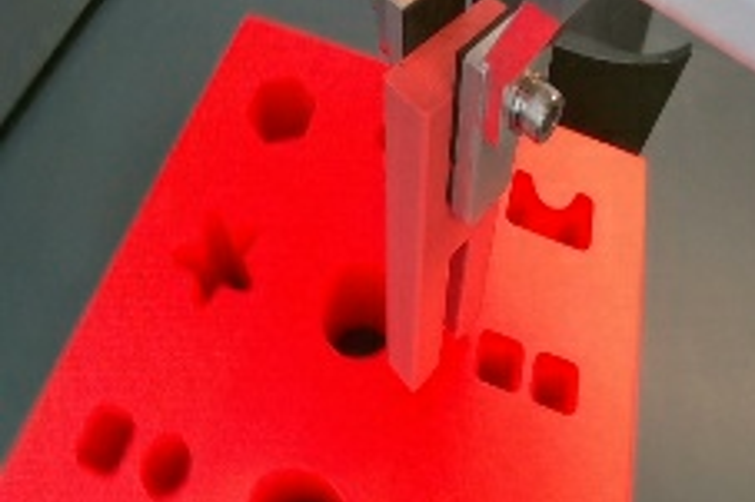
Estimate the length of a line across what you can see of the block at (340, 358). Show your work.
True span ≈ 23.8 cm
Edge pixels: (67, 346), (636, 373)
Apparent span = sqrt((636 - 67)^2 + (373 - 346)^2) = 570 px
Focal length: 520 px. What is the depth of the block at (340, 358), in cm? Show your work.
Depth = focal length * true span / apparent span = 520 * 23.8 / 570 = 21.7 cm
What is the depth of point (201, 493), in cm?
19.2
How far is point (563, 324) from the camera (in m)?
0.233
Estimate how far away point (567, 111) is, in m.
0.321
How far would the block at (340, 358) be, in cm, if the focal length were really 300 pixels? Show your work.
Depth = focal length * true span / apparent span = 300 * 23.8 / 570 = 12.5 cm
